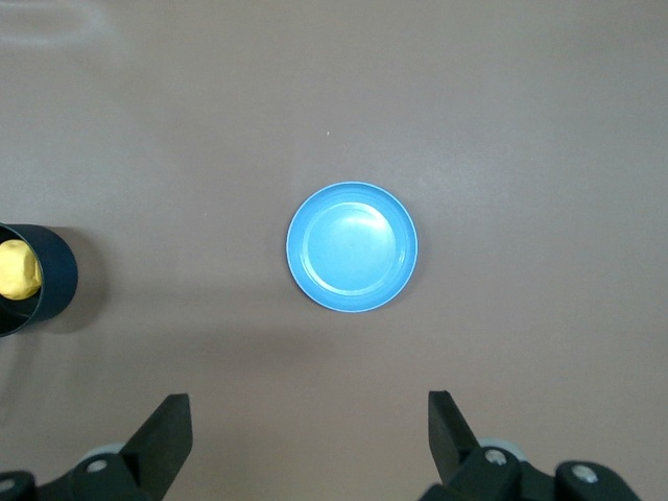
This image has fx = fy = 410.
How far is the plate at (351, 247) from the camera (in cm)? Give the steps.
Actual span ≈ 19.8 cm
Opposite edges: (286, 246), (416, 246)
Span in pixels = 416 - 286 = 130 px
Distance from the camera = focal length * actual span / span in pixels = 410 * 19.8 / 130 = 62.4 cm
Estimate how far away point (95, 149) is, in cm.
63.8
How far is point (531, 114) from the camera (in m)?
0.608
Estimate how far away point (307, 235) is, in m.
0.624
